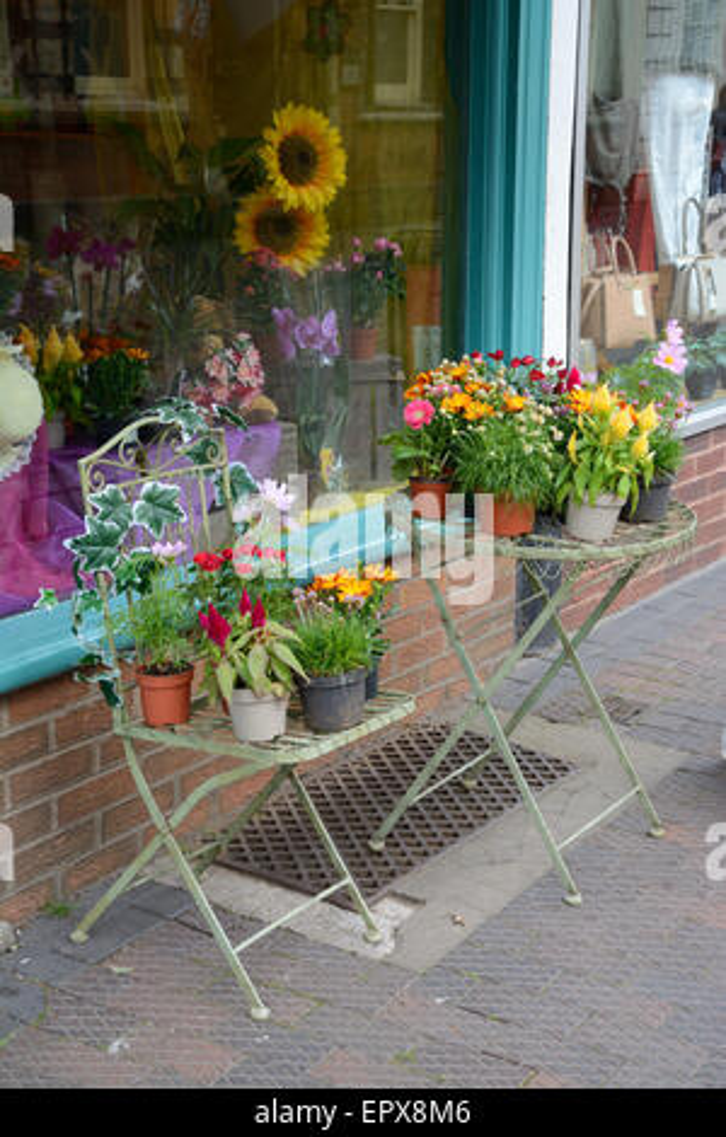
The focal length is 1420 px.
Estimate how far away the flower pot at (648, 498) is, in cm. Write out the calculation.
Edges: (673, 477), (635, 523)
True size ≈ 16.0 cm
Apparent size = √((673 − 635)² + (523 − 477)²) = 60 px
Depth = focal length × true size ÷ apparent size = 1420 × 16.0 ÷ 60 = 378.7 cm
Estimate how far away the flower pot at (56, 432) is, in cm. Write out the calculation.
Edges: (55, 414), (59, 448)
True size ≈ 9.5 cm
Apparent size = √((59 − 55)² + (448 − 414)²) = 34 px
Depth = focal length × true size ÷ apparent size = 1420 × 9.5 ÷ 34 = 396.8 cm
